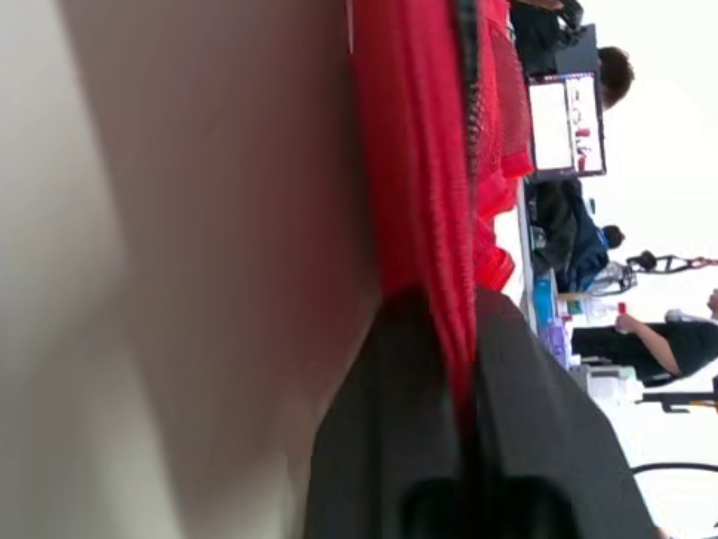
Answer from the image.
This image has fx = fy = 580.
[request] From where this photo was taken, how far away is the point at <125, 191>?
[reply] 3.5 inches
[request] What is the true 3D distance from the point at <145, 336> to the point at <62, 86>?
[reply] 1.5 inches
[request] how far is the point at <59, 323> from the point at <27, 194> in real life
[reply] 0.7 inches
